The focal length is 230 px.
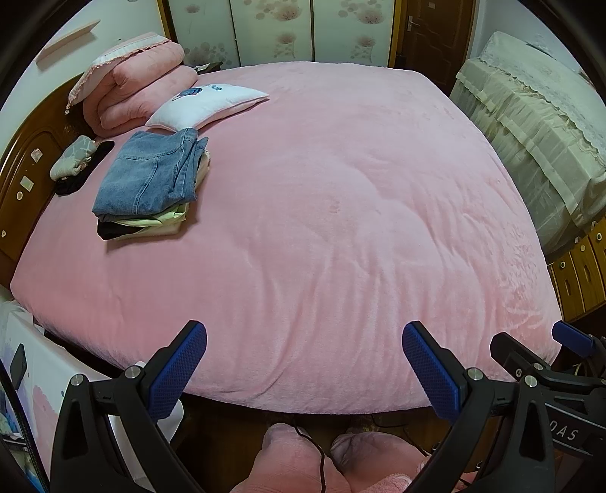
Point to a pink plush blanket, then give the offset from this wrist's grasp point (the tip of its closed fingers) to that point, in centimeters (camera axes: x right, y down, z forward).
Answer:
[340, 212], offset (8.9, -13.4, 37.2)

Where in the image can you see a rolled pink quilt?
(132,89)

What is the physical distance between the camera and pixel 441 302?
1.307 feet

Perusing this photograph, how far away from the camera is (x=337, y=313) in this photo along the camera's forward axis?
0.40 m

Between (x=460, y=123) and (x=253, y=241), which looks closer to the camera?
(x=253, y=241)

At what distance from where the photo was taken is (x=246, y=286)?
1.423ft

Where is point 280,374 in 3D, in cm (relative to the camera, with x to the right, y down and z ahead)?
(-3.5, 20.0, 36.5)

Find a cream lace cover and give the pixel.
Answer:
(530, 125)

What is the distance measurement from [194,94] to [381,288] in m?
0.93

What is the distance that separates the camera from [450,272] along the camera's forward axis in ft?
1.40

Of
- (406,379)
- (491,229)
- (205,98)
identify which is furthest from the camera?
(205,98)

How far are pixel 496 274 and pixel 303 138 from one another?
2.134 ft

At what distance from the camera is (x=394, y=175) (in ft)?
1.82

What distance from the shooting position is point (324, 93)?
31.84 inches

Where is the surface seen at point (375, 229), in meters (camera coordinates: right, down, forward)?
(0.162, -0.062, 0.482)

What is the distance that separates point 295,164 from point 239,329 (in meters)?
0.42

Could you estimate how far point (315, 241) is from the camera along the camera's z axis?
473mm

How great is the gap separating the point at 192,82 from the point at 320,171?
123.4cm

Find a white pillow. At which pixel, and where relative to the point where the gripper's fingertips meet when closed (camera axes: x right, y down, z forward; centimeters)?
[206,106], offset (-33.3, -57.3, 52.5)

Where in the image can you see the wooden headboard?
(22, 167)

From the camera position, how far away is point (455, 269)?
428mm
